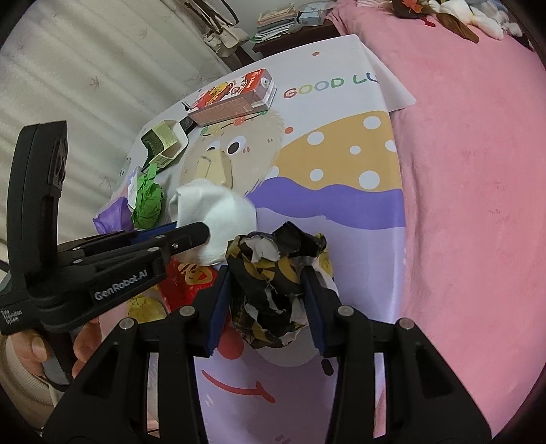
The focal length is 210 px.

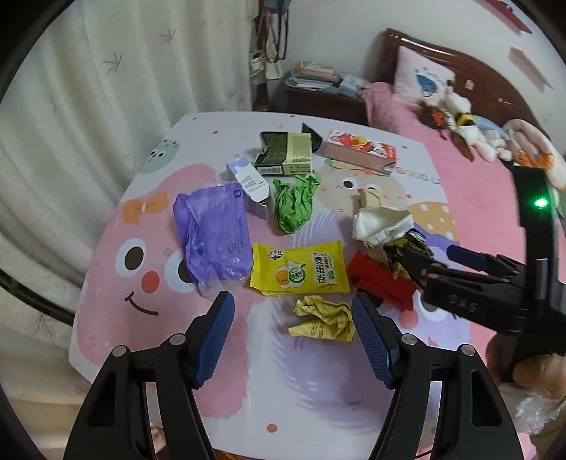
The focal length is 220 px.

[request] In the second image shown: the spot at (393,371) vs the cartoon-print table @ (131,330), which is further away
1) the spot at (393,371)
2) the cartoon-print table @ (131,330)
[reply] 2
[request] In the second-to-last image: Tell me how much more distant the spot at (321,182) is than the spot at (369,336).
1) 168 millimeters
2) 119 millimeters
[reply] 2
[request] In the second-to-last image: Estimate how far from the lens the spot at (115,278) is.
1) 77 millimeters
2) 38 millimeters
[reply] 1
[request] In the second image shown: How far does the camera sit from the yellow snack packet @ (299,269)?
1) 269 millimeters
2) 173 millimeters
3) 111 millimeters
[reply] 1
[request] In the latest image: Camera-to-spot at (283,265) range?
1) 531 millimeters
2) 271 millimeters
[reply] 2
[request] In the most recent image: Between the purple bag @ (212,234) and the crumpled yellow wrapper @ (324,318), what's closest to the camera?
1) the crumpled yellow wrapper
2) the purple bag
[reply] 1
